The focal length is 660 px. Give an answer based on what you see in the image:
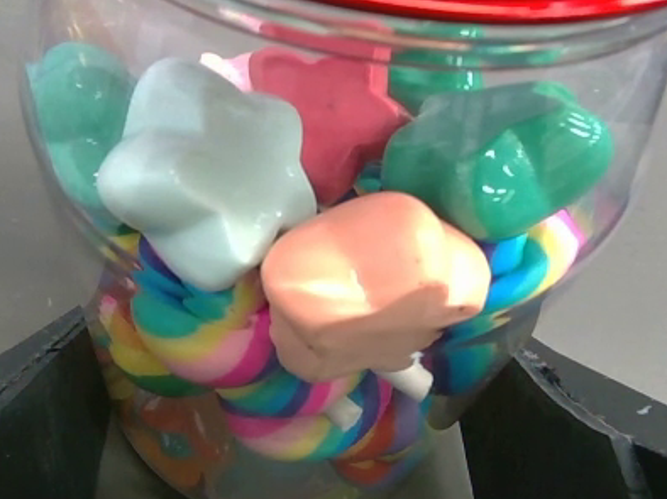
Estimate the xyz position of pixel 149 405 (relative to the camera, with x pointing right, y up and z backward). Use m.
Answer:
(-0.028, -0.024, -0.101)

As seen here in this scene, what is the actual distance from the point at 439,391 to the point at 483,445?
0.038 metres

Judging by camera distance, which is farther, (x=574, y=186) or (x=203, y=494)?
(x=203, y=494)

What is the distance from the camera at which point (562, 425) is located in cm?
8.9

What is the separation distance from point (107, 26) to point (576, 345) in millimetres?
141

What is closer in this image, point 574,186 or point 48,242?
point 574,186

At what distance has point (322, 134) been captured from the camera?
63mm

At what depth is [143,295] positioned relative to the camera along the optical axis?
74mm

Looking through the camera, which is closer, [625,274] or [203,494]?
[203,494]

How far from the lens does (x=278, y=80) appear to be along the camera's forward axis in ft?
0.201

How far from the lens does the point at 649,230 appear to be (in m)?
0.196

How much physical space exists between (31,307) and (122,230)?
9.9 cm

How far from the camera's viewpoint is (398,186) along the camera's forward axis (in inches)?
2.58

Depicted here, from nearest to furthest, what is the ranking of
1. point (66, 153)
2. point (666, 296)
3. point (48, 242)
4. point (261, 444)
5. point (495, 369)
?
point (66, 153) < point (261, 444) < point (495, 369) < point (48, 242) < point (666, 296)

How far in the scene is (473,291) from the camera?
0.211 ft

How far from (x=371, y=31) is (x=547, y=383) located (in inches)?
2.50

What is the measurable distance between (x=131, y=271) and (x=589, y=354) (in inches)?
5.15

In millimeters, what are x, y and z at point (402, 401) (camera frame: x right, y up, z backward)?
(9, -20, -90)

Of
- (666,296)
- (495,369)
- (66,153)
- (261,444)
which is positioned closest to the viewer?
(66,153)

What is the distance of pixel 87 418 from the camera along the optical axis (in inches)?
4.73

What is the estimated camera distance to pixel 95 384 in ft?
0.414

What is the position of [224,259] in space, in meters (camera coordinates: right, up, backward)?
(-0.010, -0.001, -0.060)

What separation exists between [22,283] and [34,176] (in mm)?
34
